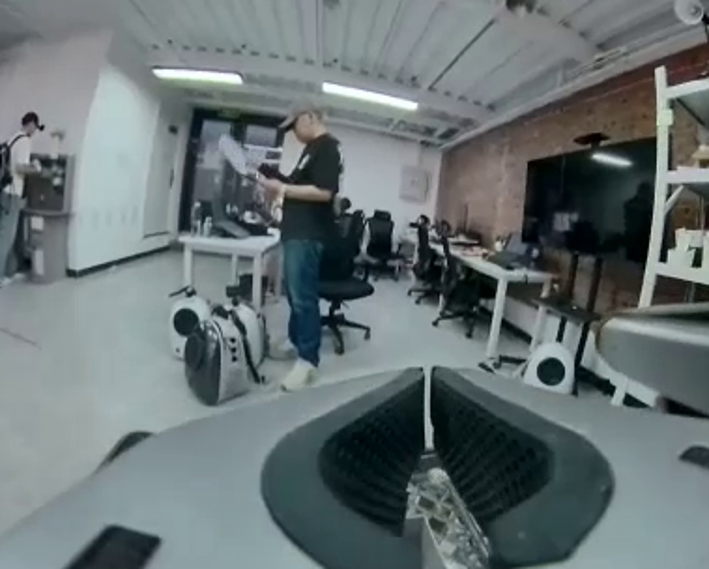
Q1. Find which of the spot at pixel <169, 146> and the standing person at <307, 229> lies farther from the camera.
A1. spot at pixel <169, 146>

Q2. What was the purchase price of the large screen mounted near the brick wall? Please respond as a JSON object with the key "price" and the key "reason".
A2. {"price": null, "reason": "The price cannot be determined from the photo."}

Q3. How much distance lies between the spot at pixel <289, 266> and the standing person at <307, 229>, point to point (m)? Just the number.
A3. 0.25

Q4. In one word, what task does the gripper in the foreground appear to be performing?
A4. Grasping

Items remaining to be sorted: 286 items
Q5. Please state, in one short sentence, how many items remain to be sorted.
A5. There are 286 items remaining to be sorted.

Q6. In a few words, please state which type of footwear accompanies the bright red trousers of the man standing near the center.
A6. His trousers are blue jeans; light-colored shoes.

